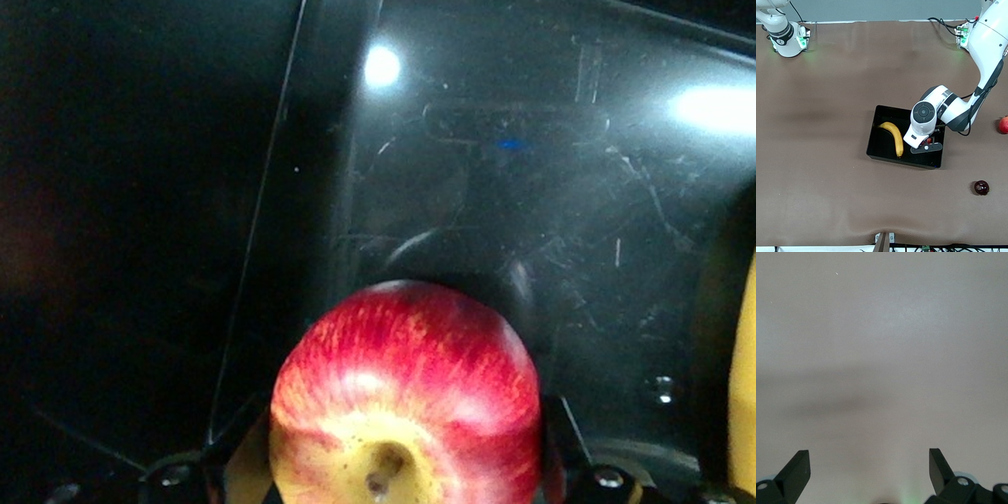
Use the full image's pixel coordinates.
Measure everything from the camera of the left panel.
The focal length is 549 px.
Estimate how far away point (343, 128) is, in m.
0.181
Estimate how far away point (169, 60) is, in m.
0.126
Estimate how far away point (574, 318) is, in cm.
18.0
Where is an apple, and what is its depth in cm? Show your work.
Pixel: (407, 426)
Endpoints: (271, 420), (541, 420)
Size in the image = 541 - 271 = 270 px
Real size: about 6.6 cm
Distance = focal length * real size / size in the image = 549 * 6.6 / 270 = 13.4 cm
